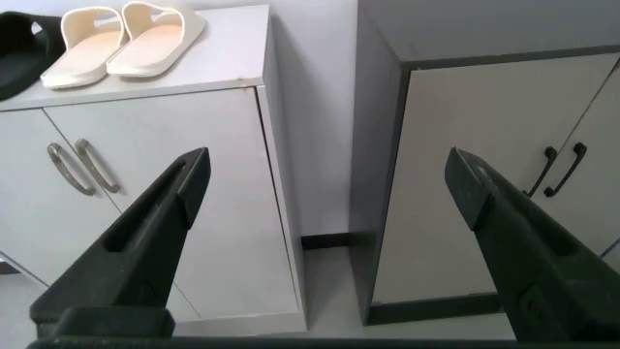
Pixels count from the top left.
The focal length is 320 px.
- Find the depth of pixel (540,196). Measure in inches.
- It's 22.6 inches away.
